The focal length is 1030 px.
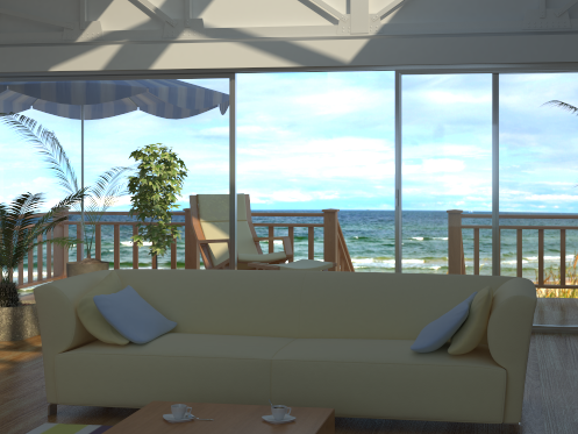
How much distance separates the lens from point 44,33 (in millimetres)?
8377

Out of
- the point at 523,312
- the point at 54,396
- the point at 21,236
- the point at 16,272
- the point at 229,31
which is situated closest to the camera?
the point at 523,312

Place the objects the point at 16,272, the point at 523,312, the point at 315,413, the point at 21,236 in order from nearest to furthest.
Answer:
1. the point at 315,413
2. the point at 523,312
3. the point at 21,236
4. the point at 16,272

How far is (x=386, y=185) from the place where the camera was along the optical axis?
47.4 ft

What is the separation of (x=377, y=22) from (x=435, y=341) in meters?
3.67

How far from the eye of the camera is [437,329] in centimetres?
477

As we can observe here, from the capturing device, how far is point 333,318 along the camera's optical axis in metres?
5.43

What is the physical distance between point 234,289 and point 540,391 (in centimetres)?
176

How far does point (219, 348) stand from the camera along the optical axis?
197 inches

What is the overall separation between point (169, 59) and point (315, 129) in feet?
21.4

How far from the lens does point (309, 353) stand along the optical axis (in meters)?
4.89

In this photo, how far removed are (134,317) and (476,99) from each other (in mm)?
3565

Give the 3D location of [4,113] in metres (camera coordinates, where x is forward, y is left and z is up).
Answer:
(8.57, 2.34, 0.86)

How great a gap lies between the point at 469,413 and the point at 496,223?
10.6ft

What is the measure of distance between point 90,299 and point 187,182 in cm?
313

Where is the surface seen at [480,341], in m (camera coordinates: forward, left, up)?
(5.26, -0.98, -0.63)

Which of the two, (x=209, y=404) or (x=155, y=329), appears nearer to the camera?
(x=209, y=404)

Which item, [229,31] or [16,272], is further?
[16,272]

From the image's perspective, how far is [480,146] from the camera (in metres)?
7.68

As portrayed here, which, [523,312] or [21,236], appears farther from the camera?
[21,236]

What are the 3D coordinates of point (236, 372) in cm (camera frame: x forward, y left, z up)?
(489, 24, -73)

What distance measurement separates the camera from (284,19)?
315 inches

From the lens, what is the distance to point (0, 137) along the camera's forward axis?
28.2 feet
